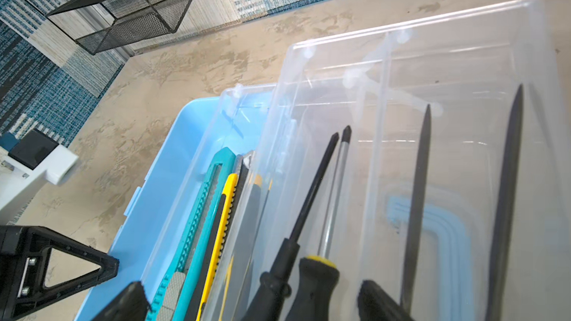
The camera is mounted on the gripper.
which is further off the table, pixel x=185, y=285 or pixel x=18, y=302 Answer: Pixel x=18, y=302.
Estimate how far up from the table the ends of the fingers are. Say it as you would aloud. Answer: One hundred forty-five millimetres.
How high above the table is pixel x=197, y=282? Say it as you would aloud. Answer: Sixty-eight millimetres.
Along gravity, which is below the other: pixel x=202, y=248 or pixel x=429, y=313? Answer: Pixel x=429, y=313.
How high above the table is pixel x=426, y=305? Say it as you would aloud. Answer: Zero millimetres.
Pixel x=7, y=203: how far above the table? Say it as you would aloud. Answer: One hundred sixty-one millimetres.
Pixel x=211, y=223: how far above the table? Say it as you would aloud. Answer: Seventy-two millimetres.
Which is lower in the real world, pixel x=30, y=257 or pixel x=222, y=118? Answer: Pixel x=222, y=118.
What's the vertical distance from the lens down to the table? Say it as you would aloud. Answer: Two hundred thirty-eight millimetres.
